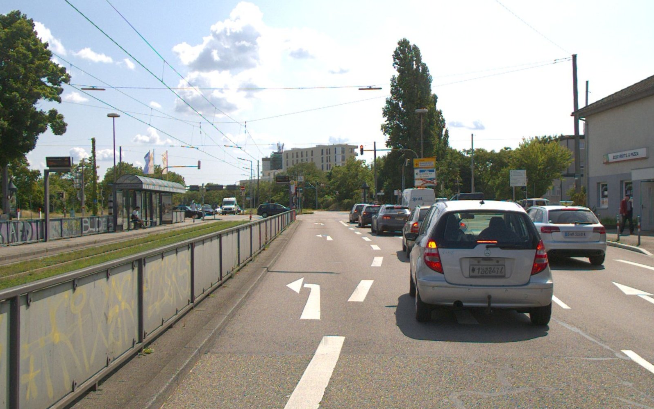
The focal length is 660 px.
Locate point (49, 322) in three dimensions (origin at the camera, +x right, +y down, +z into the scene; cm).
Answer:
(-175, 71, 421)

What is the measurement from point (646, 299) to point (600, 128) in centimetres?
3113

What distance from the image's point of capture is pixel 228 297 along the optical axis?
10274 mm

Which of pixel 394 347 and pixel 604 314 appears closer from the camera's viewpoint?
pixel 394 347

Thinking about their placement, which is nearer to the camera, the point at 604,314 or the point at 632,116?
the point at 604,314

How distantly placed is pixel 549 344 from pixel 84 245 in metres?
22.3

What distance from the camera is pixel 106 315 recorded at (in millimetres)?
5334

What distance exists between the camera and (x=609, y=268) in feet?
52.3

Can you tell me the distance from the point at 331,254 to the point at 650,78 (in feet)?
89.1

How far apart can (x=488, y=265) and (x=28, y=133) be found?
139 feet

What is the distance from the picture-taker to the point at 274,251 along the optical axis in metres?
20.2

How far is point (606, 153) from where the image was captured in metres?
38.5

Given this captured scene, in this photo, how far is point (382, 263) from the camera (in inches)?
673

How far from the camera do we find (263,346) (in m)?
7.23

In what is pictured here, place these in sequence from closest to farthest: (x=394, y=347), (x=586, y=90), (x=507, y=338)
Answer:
(x=394, y=347)
(x=507, y=338)
(x=586, y=90)

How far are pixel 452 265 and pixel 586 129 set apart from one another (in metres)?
36.4

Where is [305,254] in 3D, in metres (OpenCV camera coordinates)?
(-0.66, 1.45, 20.33)

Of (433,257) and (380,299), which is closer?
(433,257)

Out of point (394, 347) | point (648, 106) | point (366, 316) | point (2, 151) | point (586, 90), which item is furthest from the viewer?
point (586, 90)

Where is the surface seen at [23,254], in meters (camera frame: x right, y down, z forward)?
(-9.56, 1.50, 20.92)

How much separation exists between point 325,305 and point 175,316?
3.02 metres

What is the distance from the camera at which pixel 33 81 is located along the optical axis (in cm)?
4246

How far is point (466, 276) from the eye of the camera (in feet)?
26.6
